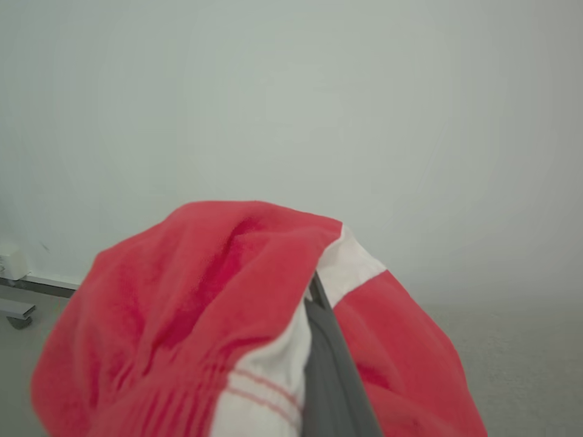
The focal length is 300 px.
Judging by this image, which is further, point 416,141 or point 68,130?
point 68,130

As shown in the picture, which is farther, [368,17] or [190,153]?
[190,153]

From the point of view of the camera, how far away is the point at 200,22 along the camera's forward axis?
0.542 meters

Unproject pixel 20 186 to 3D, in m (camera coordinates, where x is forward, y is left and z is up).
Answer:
(0.778, 0.729, 0.088)

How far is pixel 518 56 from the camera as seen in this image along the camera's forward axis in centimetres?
45.8

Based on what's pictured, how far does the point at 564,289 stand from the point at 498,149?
1.111 ft

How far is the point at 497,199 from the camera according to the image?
54.2cm

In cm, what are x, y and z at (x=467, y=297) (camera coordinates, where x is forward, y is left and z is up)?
(62.6, -38.5, -17.2)

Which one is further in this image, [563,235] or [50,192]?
[50,192]

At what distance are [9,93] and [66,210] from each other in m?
0.294

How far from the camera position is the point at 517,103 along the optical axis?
18.96 inches

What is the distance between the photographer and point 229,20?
531 mm

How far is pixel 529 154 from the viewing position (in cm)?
50.3

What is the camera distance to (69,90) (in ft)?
2.121

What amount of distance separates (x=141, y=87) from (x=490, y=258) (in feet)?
2.583

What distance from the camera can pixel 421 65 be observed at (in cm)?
49.4

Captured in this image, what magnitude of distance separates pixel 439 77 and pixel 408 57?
0.197 ft
